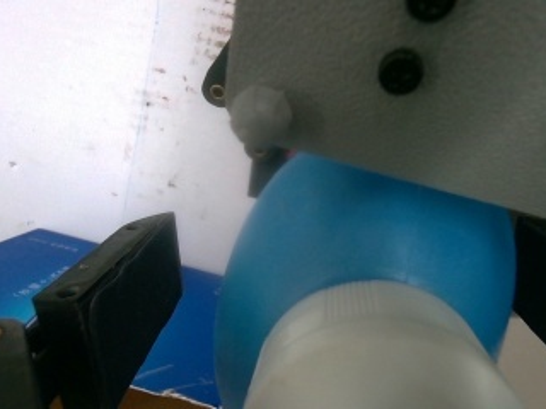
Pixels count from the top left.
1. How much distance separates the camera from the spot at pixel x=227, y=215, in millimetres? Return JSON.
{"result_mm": 367}
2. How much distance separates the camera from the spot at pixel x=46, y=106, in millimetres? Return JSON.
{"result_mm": 361}
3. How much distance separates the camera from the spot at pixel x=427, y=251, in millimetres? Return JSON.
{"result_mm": 66}
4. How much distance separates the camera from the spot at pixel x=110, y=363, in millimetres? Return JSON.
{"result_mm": 72}
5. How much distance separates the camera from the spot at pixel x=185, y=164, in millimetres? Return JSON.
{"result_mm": 359}
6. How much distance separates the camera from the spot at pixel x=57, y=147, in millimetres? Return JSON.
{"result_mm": 370}
